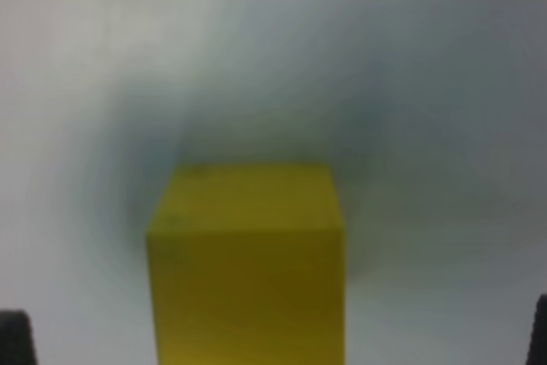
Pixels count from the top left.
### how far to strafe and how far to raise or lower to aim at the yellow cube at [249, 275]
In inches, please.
Left: 0.2 inches, then up: 0.5 inches

